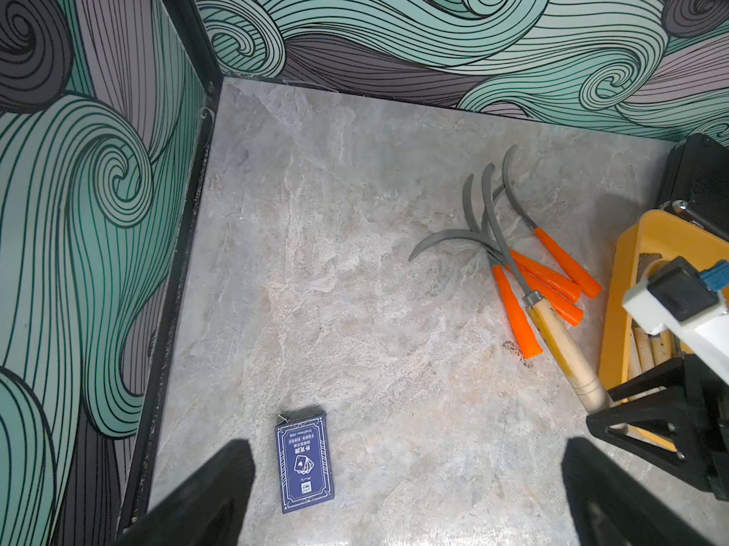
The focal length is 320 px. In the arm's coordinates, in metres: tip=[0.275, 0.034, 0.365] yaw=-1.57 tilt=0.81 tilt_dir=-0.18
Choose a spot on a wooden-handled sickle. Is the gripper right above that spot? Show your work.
Wooden-handled sickle: pixel (554, 340)
Where the gripper would land: (358, 397)
Gap right in the image: about 0.161 m
Gap up in the image: about 0.050 m
Image right, in the arm's axes = (cos(yaw), sin(yaw)) = (cos(-1.57), sin(-1.57)) = (0.001, -1.000)
Image up, in the arm's axes = (-sin(yaw), cos(yaw)) = (1.000, 0.001)
Move = gap right * image right + gap up * image up = 0.161 * (0.001, -1.000) + 0.050 * (1.000, 0.001) = (0.050, -0.161) m
New position = tip + move = (0.275, 0.034) + (0.050, -0.161) = (0.325, -0.127) m
Length of the move = sqrt(0.050^2 + (-0.161)^2) = 0.169 m
Lined up (within 0.02 m)? 0.169 >= 0.02, so no
